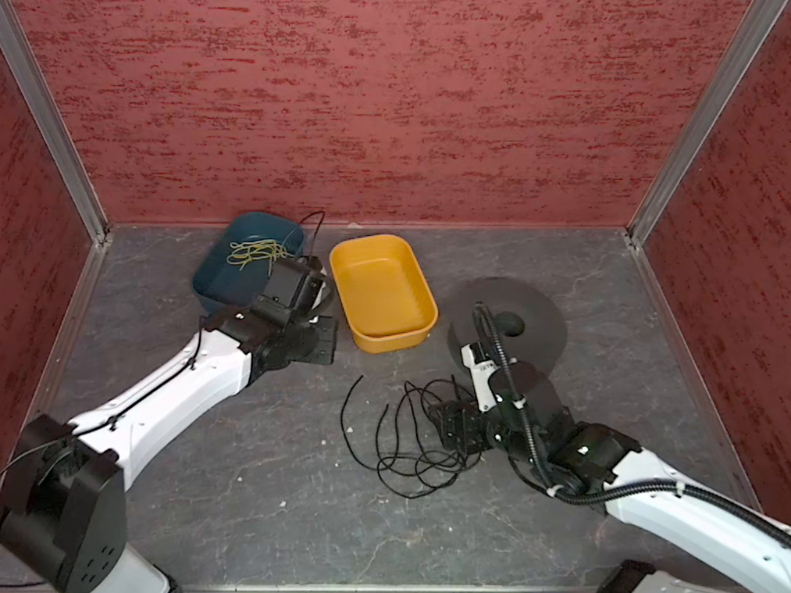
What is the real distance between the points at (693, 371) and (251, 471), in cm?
84.6
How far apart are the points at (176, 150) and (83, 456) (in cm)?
78.4
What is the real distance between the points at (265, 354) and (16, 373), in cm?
61.5
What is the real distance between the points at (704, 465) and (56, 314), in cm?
120.4
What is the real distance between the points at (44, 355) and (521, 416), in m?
0.893
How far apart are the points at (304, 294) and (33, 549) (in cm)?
36.2
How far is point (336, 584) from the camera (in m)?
0.804
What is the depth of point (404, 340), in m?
0.988
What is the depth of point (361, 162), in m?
1.130
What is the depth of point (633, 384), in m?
1.009
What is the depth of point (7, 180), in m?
0.947
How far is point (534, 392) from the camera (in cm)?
62.1
